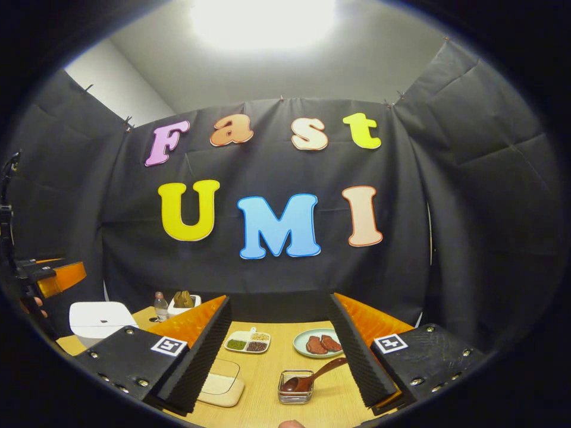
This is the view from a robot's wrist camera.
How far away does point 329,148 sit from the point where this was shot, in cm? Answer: About 95.2 centimetres from the camera.
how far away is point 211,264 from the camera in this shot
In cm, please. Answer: Close to 81.8 centimetres.
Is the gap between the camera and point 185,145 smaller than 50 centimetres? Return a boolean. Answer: false
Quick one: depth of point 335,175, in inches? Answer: I'd say 35.9 inches.
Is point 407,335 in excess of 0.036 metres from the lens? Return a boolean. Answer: true
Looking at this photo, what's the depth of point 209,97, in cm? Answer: I'd estimate 236.5 centimetres.
